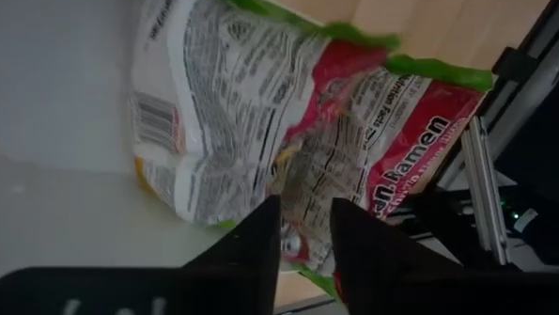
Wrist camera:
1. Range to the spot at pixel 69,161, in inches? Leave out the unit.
6.8
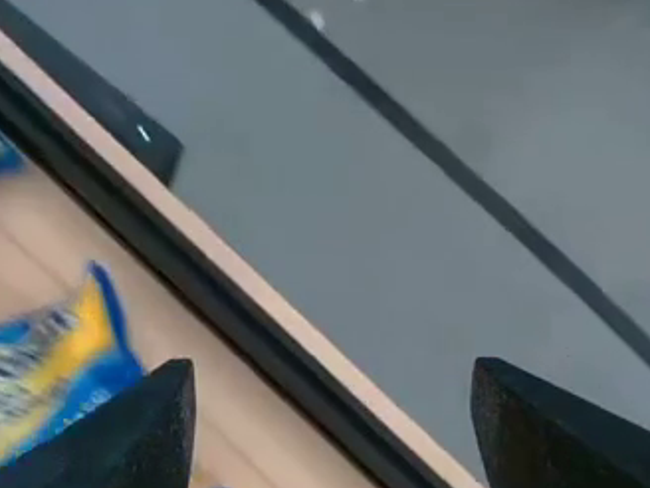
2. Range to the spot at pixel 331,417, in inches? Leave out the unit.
12.9
